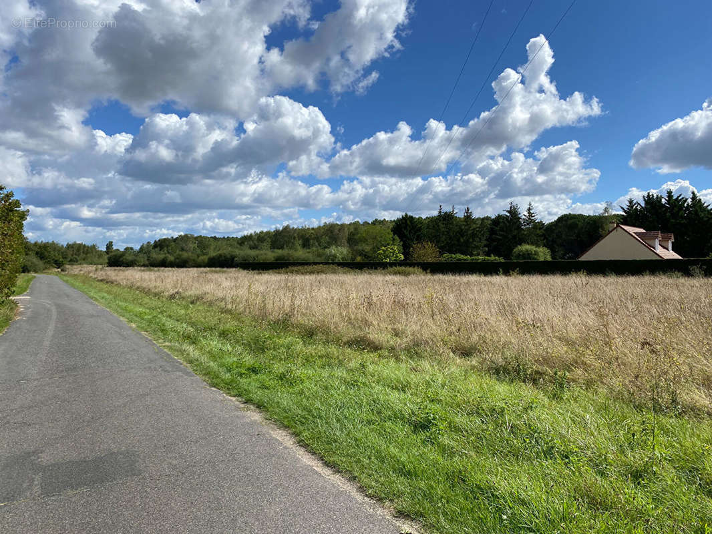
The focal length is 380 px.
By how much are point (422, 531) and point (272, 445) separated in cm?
188

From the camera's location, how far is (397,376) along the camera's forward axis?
241 inches

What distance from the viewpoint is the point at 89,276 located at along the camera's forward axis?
171 feet

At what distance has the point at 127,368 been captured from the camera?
7035 millimetres

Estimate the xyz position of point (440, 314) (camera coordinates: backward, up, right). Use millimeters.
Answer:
(-10375, -1289, 2281)

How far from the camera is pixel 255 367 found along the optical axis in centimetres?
700

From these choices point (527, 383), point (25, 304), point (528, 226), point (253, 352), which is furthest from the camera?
point (528, 226)

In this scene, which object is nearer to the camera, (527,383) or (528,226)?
(527,383)

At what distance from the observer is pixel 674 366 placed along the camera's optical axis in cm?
562

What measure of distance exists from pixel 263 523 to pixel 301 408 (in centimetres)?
224

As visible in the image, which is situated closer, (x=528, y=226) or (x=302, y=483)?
(x=302, y=483)

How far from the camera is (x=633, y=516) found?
106 inches

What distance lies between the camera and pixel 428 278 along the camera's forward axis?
2452 centimetres

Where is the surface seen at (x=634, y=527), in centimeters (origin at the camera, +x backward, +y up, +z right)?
(-258, -175, 187)

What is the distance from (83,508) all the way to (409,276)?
25537 mm

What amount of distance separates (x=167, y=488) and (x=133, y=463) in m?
0.65

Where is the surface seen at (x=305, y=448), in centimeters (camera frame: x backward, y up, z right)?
(-395, -187, -52)

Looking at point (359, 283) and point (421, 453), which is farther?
point (359, 283)

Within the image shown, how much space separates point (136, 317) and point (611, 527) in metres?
15.5

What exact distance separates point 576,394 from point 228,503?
4574 millimetres

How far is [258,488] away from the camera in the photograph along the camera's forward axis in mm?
3158

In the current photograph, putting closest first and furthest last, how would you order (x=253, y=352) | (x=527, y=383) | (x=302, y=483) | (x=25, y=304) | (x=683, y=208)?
(x=302, y=483)
(x=527, y=383)
(x=253, y=352)
(x=25, y=304)
(x=683, y=208)

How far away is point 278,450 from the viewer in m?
3.89
